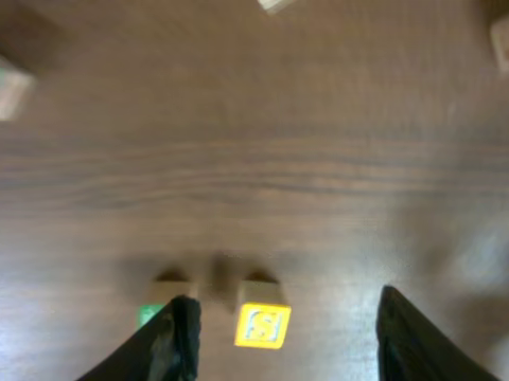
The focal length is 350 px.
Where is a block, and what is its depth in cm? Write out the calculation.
Location: (265, 310)
Endpoints: (261, 347), (266, 282)
Apparent size = √((266 − 261)² + (347 − 282)²) = 65 px
True size ≈ 4.1 cm
Distance = focal length × true size / apparent size = 350 × 4.1 / 65 = 22.1 cm
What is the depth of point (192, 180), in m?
0.22
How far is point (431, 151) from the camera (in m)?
0.24
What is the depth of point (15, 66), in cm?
19.3
